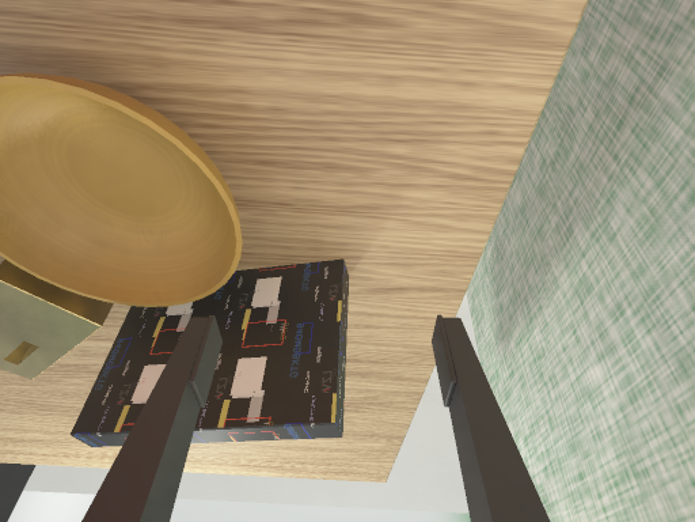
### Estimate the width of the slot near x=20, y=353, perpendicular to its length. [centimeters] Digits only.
1

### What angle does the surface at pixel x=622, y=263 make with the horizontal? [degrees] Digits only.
90

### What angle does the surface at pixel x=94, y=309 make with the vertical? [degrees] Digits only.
0

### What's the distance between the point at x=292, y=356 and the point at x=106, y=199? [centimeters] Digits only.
14

